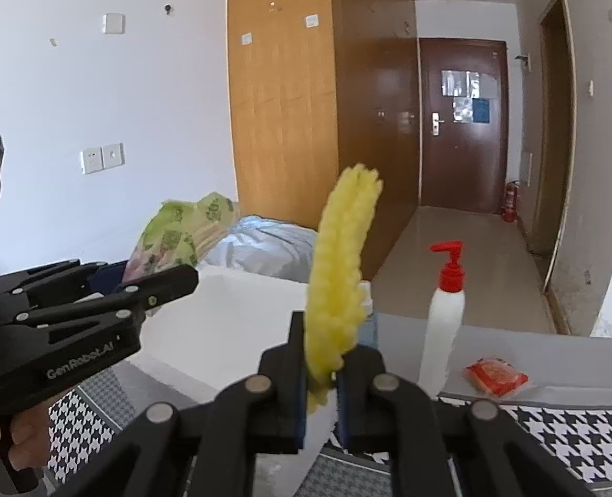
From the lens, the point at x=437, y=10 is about 2.70 m away.
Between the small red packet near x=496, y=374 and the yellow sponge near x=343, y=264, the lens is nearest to the yellow sponge.
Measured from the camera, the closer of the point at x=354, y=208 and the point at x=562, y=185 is the point at x=354, y=208.
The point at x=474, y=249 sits 2.48 m from the camera.
